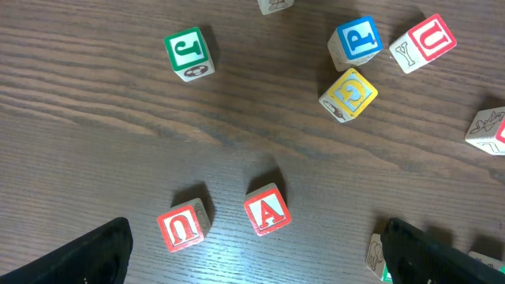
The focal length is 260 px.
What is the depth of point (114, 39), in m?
0.236
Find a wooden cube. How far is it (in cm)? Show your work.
Position in the image: (185, 223)
Endpoints: (162, 234), (206, 216)
Span in pixels = √((206 - 162)² + (234 - 216)²) = 48 px
Real span ≈ 3.7 cm
Distance from the camera = focal length × real span / span in pixels = 260 × 3.7 / 48 = 20.0 cm
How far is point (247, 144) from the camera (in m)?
0.230
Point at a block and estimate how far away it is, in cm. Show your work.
Position in the image: (428, 39)
Endpoints: (412, 28), (432, 60)
Span in pixels = √((432 - 412)² + (60 - 28)²) = 38 px
Real span ≈ 3.0 cm
Distance from the camera = focal length × real span / span in pixels = 260 × 3.0 / 38 = 20.5 cm
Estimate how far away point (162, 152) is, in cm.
23.1
